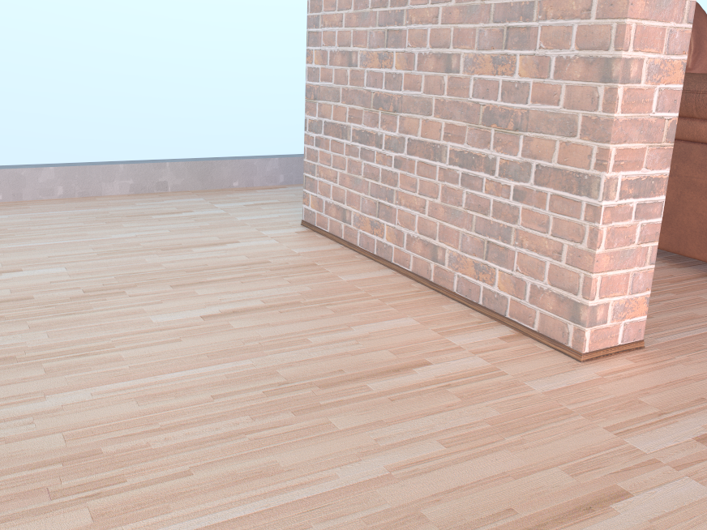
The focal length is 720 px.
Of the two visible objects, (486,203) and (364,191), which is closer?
(486,203)

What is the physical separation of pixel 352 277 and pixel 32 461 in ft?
3.83

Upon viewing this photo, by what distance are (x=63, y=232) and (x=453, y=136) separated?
144 cm

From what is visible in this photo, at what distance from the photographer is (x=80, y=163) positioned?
3.15 m

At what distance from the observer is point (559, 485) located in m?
1.15

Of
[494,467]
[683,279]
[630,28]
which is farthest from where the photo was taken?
[683,279]

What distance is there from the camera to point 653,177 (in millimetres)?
1582

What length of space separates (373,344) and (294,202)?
163 cm

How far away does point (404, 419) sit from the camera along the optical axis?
1.33m

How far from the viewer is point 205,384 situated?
1.43m

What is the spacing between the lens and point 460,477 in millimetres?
1155

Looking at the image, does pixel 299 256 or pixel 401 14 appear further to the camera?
pixel 299 256

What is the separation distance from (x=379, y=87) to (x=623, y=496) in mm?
1447

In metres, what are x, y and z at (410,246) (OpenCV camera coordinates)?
(0.17, -0.05, 2.16)

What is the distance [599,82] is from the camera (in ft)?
4.90

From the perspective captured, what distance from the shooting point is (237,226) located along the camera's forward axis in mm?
2714

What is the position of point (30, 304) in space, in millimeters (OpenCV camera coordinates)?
(-826, 101, 1818)

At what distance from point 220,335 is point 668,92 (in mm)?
1120

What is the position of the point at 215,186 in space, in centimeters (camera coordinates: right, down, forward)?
(-66, -38, 342)

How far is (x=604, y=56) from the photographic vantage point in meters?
1.47

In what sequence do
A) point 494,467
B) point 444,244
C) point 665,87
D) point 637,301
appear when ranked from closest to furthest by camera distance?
1. point 494,467
2. point 665,87
3. point 637,301
4. point 444,244

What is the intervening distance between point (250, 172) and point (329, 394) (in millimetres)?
2245

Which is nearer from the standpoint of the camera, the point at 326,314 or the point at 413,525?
the point at 413,525
